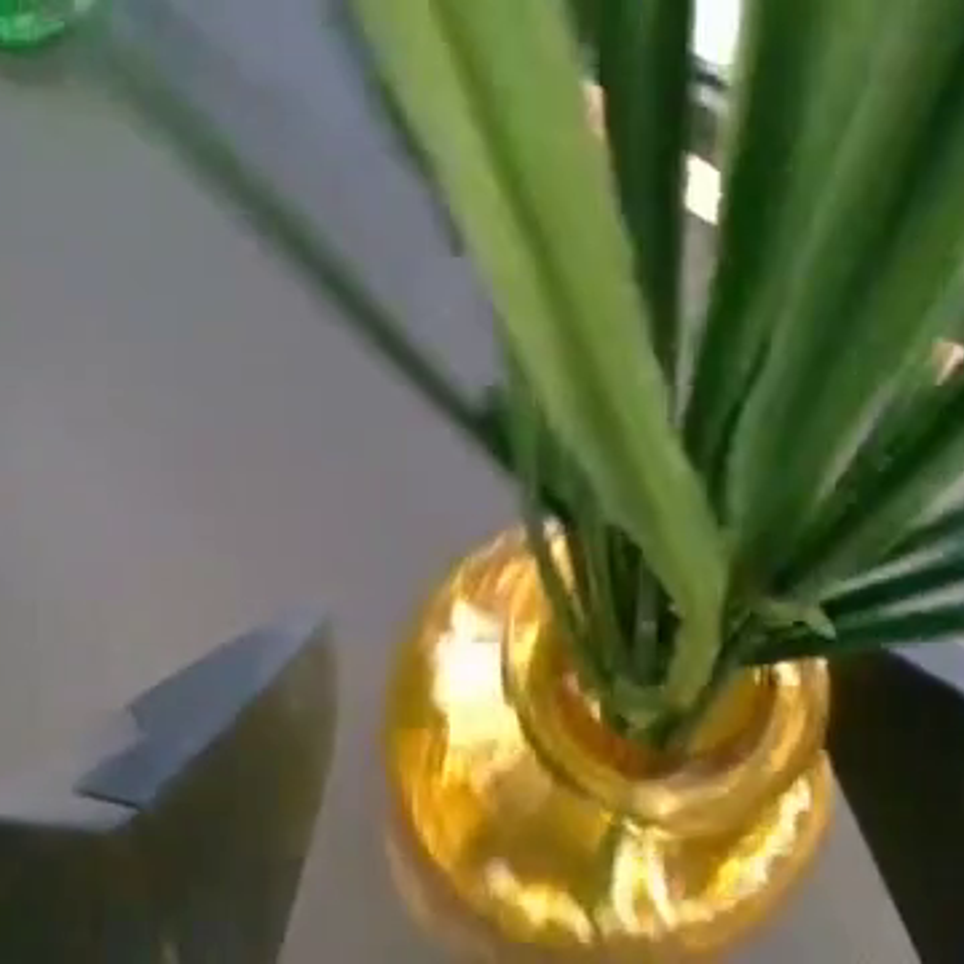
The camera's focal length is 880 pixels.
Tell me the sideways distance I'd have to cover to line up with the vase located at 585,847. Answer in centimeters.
Close to 0.2 cm left.
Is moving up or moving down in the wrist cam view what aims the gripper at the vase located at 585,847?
Down, as the camera sees it.
